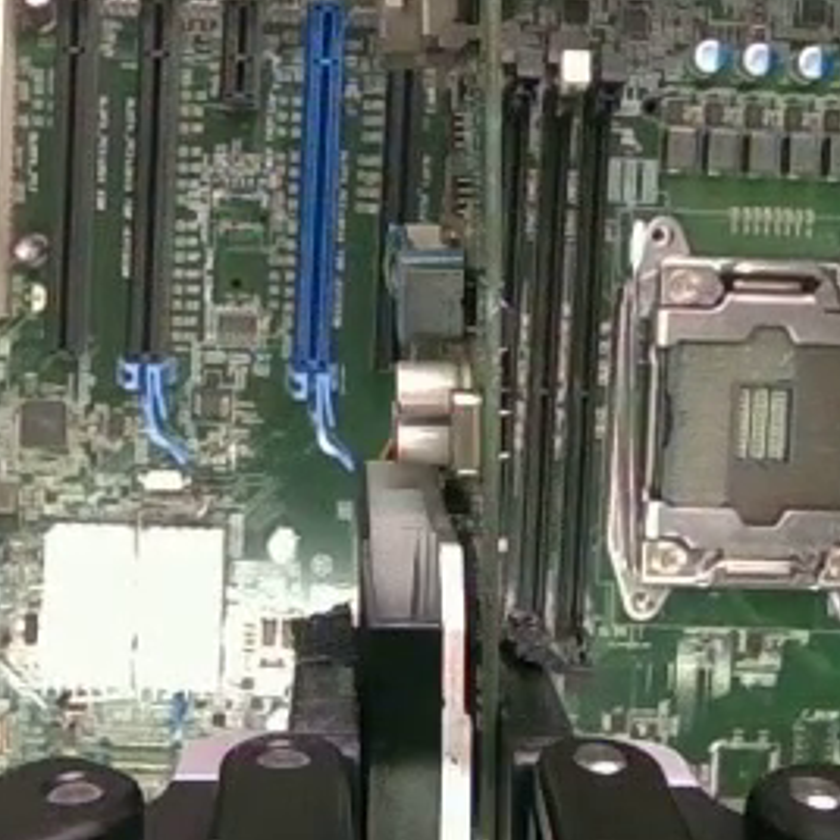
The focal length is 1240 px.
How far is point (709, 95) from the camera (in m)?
0.311
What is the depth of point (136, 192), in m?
0.308
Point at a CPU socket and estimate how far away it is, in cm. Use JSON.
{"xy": [756, 405], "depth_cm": 31.3}
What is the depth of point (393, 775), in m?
0.127
